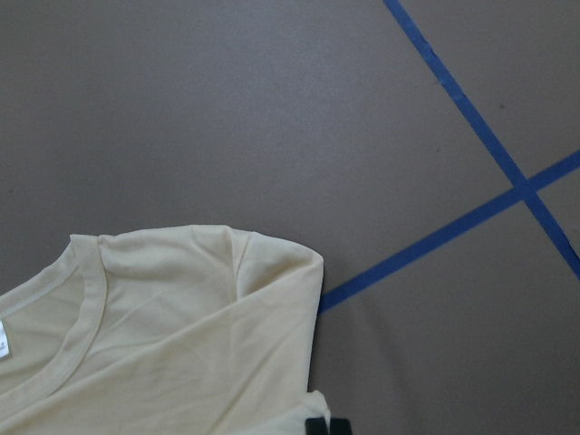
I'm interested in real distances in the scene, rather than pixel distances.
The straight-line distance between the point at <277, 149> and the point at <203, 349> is 14.8cm.
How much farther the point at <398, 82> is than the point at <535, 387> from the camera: 5.0cm.
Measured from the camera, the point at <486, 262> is 27.4cm away.
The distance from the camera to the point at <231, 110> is 31.4cm.
